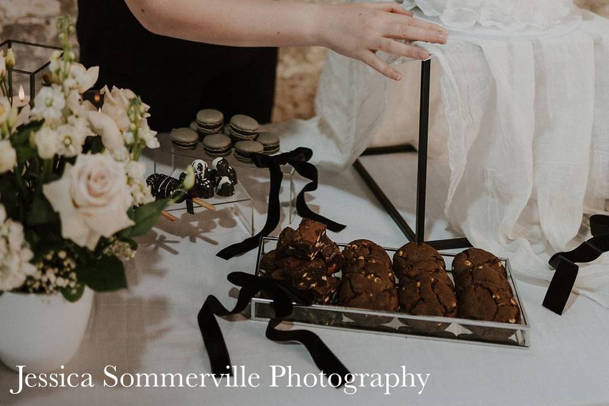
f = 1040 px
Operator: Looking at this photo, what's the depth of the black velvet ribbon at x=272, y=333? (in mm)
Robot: The black velvet ribbon at x=272, y=333 has a depth from the camera of 1320 millimeters.
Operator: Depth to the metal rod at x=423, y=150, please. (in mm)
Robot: Seen from the camera, the metal rod at x=423, y=150 lies at a depth of 1489 millimeters.
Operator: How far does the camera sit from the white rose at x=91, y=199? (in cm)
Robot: The white rose at x=91, y=199 lies at roughly 104.5 centimeters from the camera.
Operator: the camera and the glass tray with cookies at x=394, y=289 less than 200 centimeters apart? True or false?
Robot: true
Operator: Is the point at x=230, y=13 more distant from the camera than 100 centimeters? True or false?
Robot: true
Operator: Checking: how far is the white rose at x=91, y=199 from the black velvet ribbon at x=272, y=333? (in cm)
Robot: The actual distance between the white rose at x=91, y=199 and the black velvet ribbon at x=272, y=333 is close to 36.6 centimeters.
